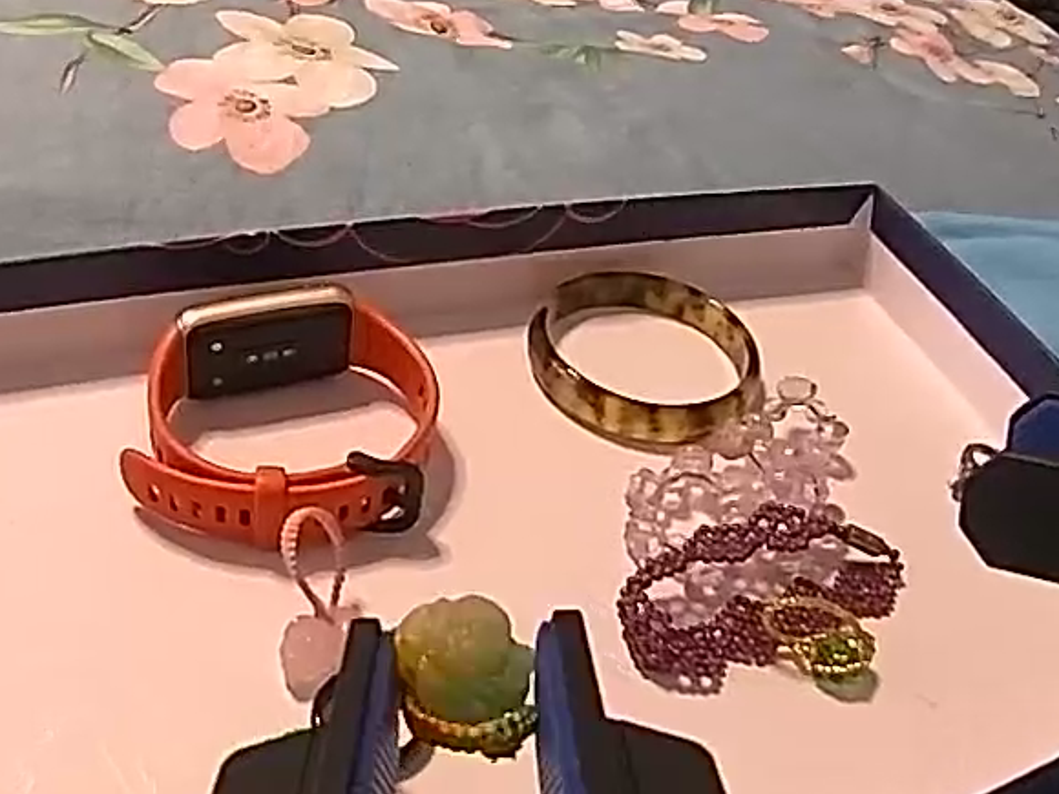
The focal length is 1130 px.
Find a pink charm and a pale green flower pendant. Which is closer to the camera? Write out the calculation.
Pink charm: pixel (311, 639), depth ≈ 20.7 cm
Pale green flower pendant: pixel (468, 668), depth ≈ 12.1 cm
Comparison: 12.1 < 20.7
Closer to the camera: pale green flower pendant
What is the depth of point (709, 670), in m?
0.220
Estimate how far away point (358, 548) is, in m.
0.237
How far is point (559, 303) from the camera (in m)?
0.306
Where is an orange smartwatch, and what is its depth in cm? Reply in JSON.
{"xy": [293, 409], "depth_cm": 26.7}
